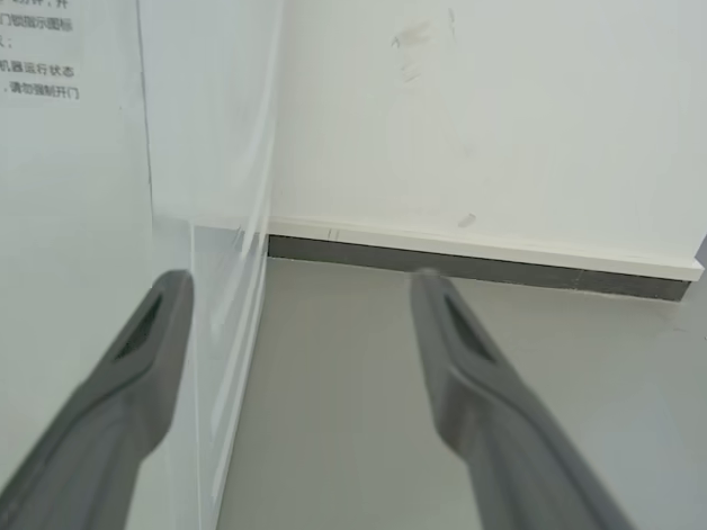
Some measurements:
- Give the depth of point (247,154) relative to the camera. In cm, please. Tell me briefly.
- Relative to the camera, point (247,154) sits at a depth of 44.8 cm.
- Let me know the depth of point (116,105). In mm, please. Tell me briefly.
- The camera is separated from point (116,105) by 171 mm.
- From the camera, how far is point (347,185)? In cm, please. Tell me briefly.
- From the lens, point (347,185) is about 86.3 cm away.
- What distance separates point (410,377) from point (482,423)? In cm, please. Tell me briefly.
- A straight line from point (410,377) to point (482,423) would be 67.9 cm long.
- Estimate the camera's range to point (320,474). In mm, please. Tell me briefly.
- Measured from the camera, point (320,474) is 612 mm away.
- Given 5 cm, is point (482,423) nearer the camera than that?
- no
